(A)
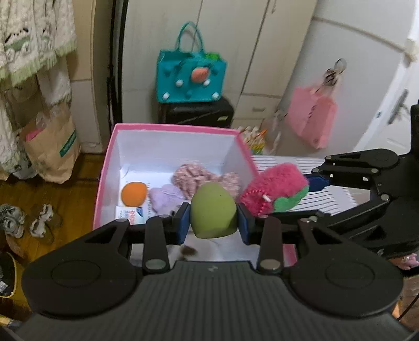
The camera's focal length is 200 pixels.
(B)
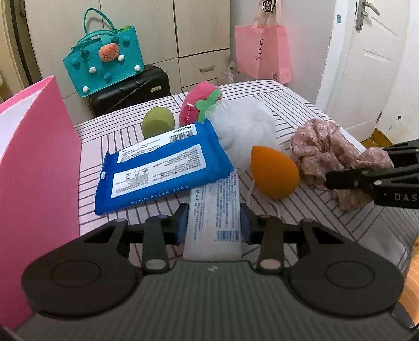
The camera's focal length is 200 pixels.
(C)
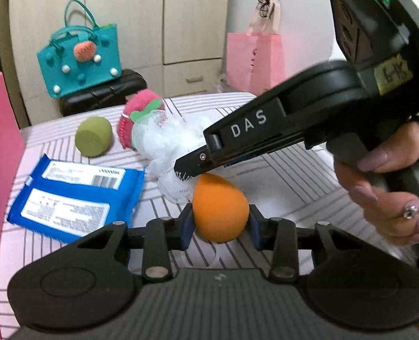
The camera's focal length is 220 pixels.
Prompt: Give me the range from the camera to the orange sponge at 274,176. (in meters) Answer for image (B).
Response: 0.156 m

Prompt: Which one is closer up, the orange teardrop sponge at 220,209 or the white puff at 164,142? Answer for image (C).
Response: the orange teardrop sponge

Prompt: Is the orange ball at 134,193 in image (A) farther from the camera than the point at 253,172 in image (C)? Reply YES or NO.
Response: YES

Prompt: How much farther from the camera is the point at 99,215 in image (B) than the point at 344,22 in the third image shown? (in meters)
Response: 0.068 m

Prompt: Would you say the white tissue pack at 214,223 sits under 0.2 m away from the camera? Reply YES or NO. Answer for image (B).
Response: YES

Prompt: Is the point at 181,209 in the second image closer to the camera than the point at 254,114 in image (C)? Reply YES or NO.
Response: NO

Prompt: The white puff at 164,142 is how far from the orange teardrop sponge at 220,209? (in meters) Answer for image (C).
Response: 0.075 m

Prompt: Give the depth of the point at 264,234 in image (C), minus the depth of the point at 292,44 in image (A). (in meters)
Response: -0.867 m

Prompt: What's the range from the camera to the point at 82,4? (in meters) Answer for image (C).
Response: 0.537 m

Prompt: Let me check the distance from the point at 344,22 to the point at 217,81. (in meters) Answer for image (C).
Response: 1.115 m

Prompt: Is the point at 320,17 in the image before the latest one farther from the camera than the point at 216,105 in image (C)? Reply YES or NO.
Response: YES

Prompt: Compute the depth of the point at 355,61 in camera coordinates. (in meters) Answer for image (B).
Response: 0.602 m

